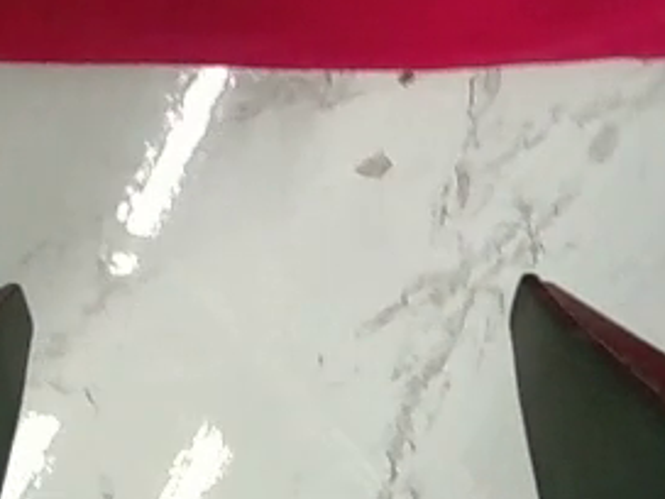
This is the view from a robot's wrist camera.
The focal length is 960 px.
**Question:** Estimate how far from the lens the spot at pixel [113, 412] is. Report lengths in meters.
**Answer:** 0.236

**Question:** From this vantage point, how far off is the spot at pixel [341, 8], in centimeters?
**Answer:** 20.3

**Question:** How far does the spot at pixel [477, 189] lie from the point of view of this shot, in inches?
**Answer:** 10.8

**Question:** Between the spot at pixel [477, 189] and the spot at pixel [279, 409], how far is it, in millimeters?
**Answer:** 84

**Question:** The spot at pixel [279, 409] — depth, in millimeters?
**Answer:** 275

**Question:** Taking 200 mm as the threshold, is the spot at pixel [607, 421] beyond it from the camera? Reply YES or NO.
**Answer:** NO

